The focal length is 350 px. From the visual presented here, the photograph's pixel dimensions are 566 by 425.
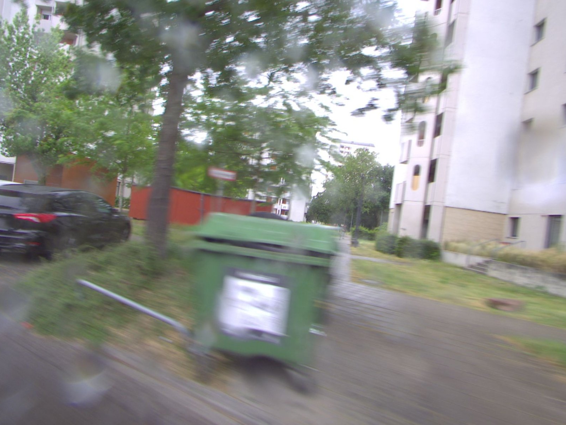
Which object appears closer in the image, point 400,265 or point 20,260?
point 20,260

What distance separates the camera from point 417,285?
953 cm

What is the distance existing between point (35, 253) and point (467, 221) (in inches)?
811

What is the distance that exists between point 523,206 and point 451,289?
12.9 meters

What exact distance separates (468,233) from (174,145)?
19.2 meters

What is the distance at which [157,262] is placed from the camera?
5.58 m

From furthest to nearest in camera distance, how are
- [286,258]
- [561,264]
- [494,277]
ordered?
[494,277]
[561,264]
[286,258]

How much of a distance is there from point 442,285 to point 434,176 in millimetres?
14519

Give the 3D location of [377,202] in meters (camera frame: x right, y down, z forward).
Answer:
(21.31, -2.26, 79.12)

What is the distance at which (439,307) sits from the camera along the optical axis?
23.7 ft

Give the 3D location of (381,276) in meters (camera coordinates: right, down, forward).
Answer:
(2.94, 1.82, 10.41)

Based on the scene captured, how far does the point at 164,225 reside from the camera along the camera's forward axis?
230 inches

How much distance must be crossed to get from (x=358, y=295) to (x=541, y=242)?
15.0 metres

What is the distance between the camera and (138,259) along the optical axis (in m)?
5.27

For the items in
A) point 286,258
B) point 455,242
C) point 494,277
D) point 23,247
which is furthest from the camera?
point 455,242

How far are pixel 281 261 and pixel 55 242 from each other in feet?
19.2

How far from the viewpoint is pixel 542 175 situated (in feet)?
58.9

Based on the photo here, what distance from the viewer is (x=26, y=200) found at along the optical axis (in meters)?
6.46

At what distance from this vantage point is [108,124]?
1367cm

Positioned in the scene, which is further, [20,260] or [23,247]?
[20,260]

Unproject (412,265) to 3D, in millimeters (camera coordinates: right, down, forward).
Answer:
(5492, 2175, 14900)

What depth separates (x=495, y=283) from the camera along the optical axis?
13028 millimetres

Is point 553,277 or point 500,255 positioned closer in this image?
point 553,277
